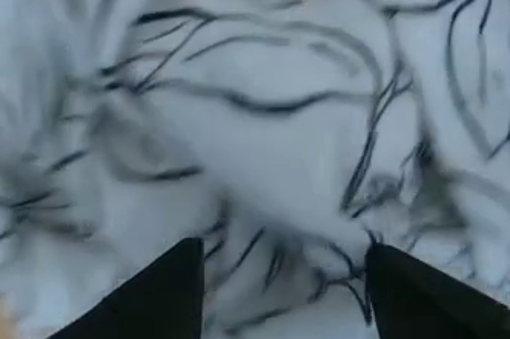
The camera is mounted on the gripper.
<question>How far are the pincers' tips from the fabric located at 283,77?</question>
<answer>~40 millimeters</answer>
